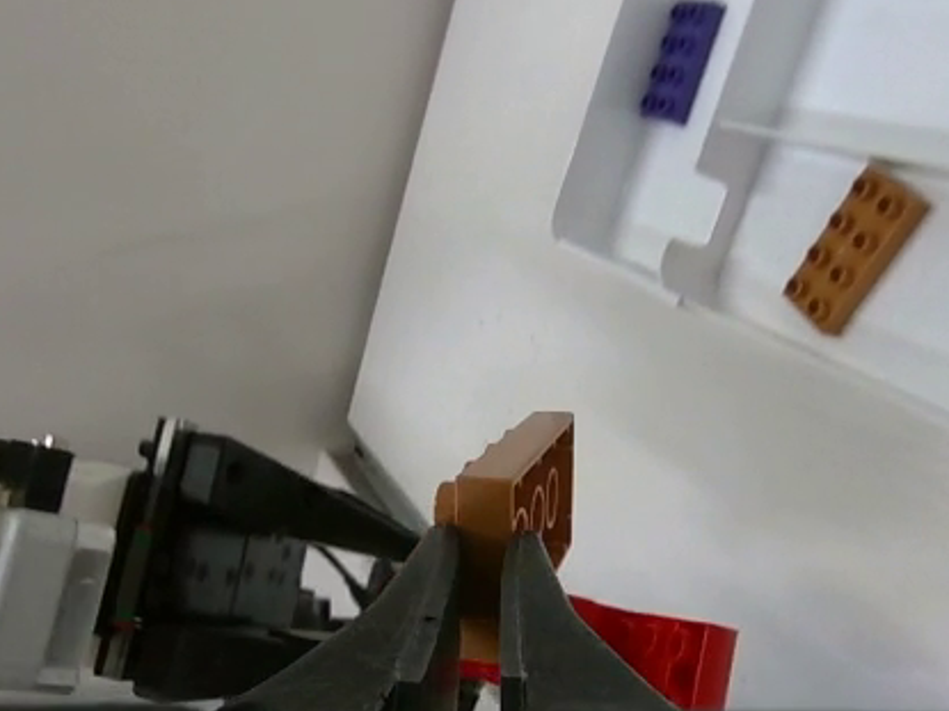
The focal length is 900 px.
Q1. Which one is closer to the lens, the purple brick at <675, 74> or the orange studded plastic brick at <879, 216>, in this image?
A1. Looking at the purple brick at <675, 74> and the orange studded plastic brick at <879, 216>, what sits nearer the lens is the orange studded plastic brick.

Q2. Please compute the straight-line distance between the purple brick at <675, 74> and the orange studded plastic brick at <879, 216>. Report lengths in cm.
A2. As the crow flies, the purple brick at <675, 74> to the orange studded plastic brick at <879, 216> is 17.6 cm.

Q3. Let me know the length of the orange studded plastic brick at <879, 216>. Report lengths in cm.
A3. The maximum extent of the orange studded plastic brick at <879, 216> is roughly 6.3 cm.

